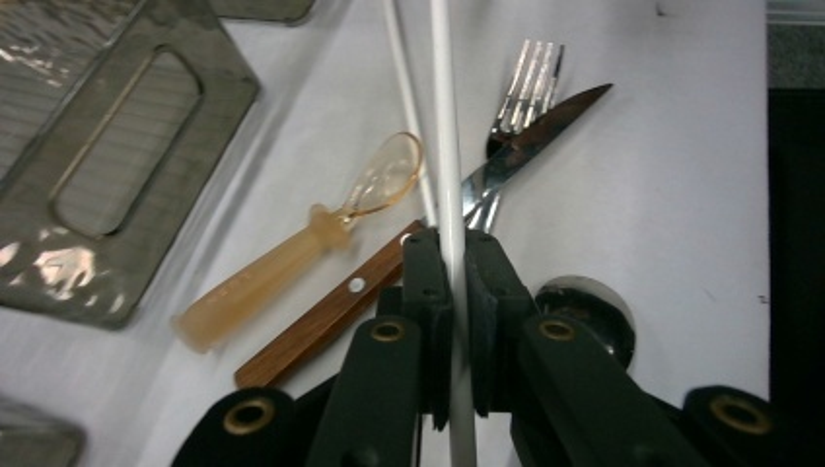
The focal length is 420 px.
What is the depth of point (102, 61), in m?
0.152
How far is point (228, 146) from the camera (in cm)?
22.5
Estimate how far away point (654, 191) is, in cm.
17.4
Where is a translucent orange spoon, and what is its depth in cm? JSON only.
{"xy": [216, 316], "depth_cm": 17.3}
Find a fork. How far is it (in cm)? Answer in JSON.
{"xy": [526, 104], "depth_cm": 20.2}
